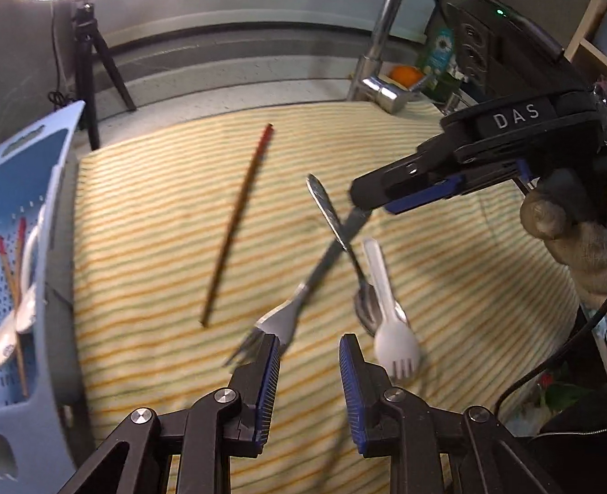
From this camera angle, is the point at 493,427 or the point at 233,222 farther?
the point at 233,222

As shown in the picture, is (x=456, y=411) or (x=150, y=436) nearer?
(x=150, y=436)

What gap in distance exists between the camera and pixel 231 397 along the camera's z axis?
7.3 centimetres

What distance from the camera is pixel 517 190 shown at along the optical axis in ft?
1.037

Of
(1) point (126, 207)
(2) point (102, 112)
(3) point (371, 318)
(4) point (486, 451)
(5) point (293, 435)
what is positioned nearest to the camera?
(4) point (486, 451)

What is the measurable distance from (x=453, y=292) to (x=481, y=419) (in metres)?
0.164

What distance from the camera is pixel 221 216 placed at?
21.5cm

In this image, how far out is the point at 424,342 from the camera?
177 mm

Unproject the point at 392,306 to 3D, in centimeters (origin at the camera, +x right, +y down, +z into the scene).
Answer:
(6.3, 4.2, 19.0)

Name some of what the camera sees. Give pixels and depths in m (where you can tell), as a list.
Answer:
- pale blue perforated plastic basket (48,222)
- metal spoon (338,236): 0.220 m
- yellow-and-green striped cloth (142,222): 0.200 m
- white plastic spork (388,314): 0.186 m
- blurred metal fork (297,300): 0.186 m
- single red-tipped wooden chopstick (233,226): 0.210 m

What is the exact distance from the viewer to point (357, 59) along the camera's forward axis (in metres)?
0.470

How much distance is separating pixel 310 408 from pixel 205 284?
10.6 cm

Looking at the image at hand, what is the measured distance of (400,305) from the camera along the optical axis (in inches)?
7.59

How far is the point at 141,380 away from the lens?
0.443ft

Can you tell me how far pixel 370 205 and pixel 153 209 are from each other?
0.567 ft

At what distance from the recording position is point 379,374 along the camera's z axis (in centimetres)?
8.9

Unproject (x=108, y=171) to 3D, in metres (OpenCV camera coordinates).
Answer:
(-0.195, -0.079, 0.225)

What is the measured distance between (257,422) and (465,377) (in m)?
0.172
